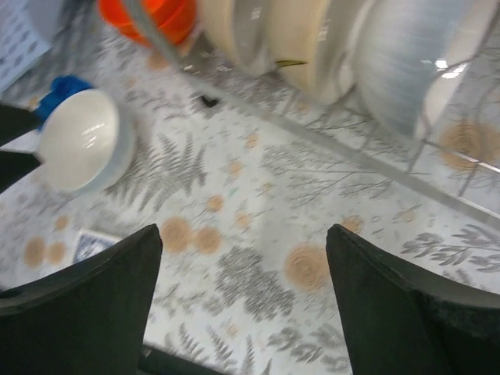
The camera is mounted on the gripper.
From the fingertips, how far forward (along the gripper axis) is the white bowl @ x=88, y=136? A rough figure will do. 24 centimeters
Is the dish rack @ x=398, y=156 inside 10 centimeters of the manipulator's finger tips? Yes or no? no
Operator check: the white bowl @ x=88, y=136 left or right of TCP? left
